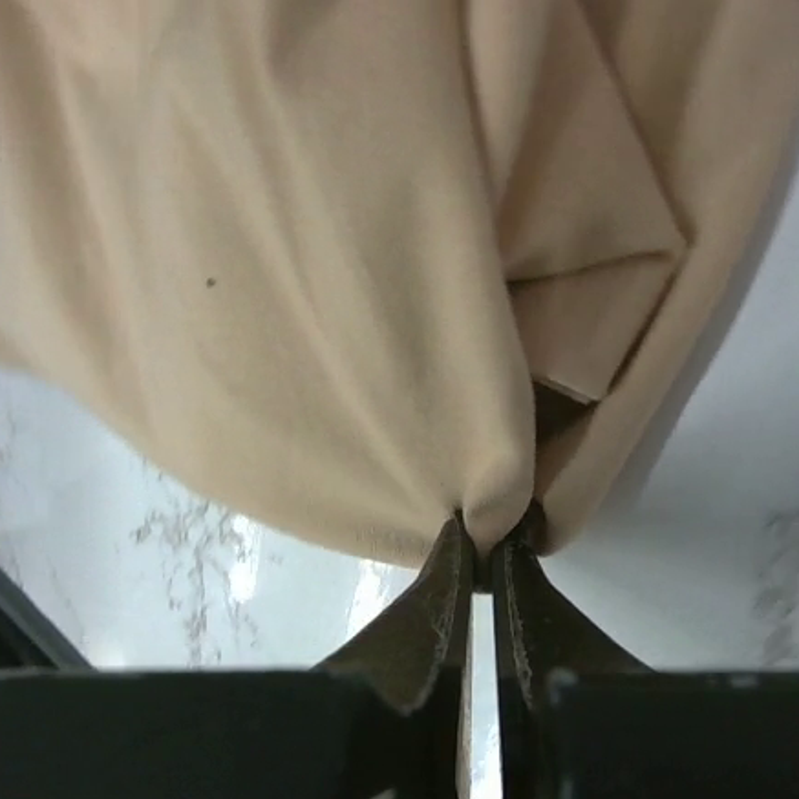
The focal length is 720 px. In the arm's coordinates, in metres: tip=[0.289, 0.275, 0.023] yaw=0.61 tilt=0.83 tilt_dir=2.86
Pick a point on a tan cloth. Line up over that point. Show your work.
Tan cloth: pixel (293, 233)
Spot straight below the gripper: (518, 522)
Offset right in the image ≈ -0.035 m
Offset up in the image ≈ 0.062 m
Image right, in the arm's axes = (cos(yaw), sin(yaw)) = (cos(0.61), sin(0.61)) = (0.820, 0.573)
Image up, in the arm's axes = (-sin(yaw), cos(yaw)) = (-0.573, 0.820)
Move = offset right × image right + offset up × image up = -0.035 × (0.820, 0.573) + 0.062 × (-0.573, 0.820) = (-0.064, 0.031) m
Target = tip + move = (0.289, 0.275) + (-0.064, 0.031) = (0.225, 0.306) m
Length of the move = √((-0.064)² + 0.031²) = 0.071 m
Lined up before the move (within 0.02 m)? 0.071 ≥ 0.02, so no
